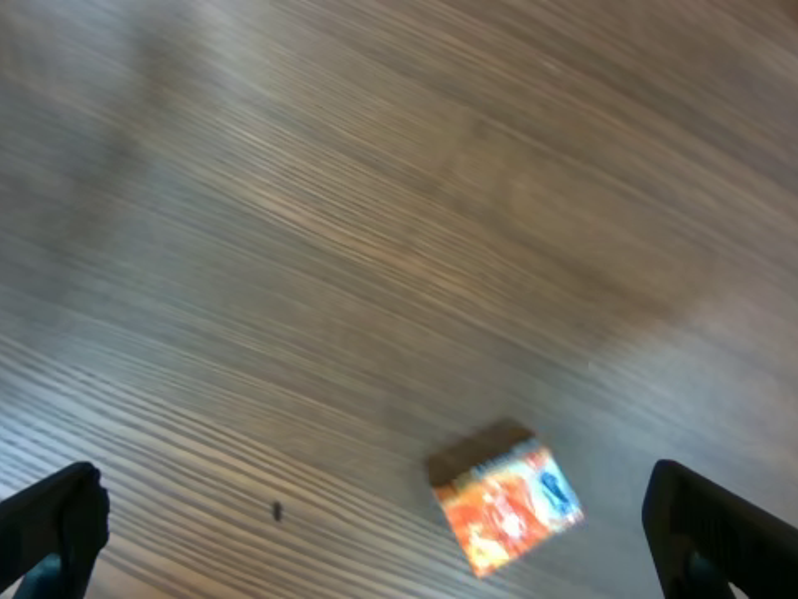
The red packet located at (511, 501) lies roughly 23.8cm from the fingertips.
